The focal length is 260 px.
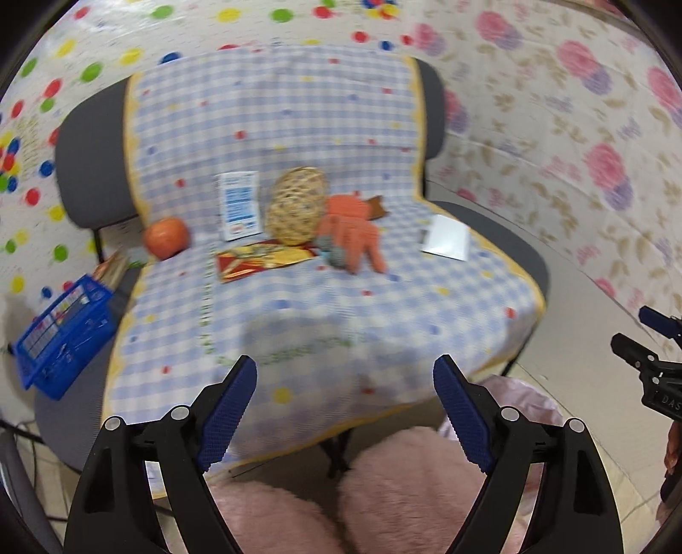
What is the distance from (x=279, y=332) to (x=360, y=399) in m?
0.098

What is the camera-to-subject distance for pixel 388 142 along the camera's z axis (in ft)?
1.543

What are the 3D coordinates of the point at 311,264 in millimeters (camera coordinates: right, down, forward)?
(-40, -32, 328)

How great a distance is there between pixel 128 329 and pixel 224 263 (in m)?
0.160

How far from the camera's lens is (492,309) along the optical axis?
28.7 centimetres

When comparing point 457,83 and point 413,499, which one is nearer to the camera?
point 413,499

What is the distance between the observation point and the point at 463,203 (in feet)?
2.397

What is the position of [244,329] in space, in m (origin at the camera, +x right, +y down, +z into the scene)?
(-0.098, 0.039, 0.247)

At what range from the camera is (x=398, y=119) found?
1.478ft

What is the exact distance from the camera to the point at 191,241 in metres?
0.411

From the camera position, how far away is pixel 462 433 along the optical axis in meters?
0.076

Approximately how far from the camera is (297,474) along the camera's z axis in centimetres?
51.6

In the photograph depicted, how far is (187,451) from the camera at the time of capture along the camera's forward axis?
2.02 inches

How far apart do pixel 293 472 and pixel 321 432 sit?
45.1 centimetres

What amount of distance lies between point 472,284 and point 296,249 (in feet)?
0.788

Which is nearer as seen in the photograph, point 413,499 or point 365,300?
point 413,499

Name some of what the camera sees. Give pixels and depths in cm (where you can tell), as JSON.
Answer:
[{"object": "checked cloth", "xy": [324, 307], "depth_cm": 27.0}, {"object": "woven straw ball", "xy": [296, 209], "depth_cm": 30.8}, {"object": "orange fruit", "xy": [166, 237], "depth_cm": 34.9}, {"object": "blue basket", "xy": [64, 333]}, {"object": "orange glove", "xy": [352, 230], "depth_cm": 32.1}]

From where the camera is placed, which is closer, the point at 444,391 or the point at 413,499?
the point at 444,391
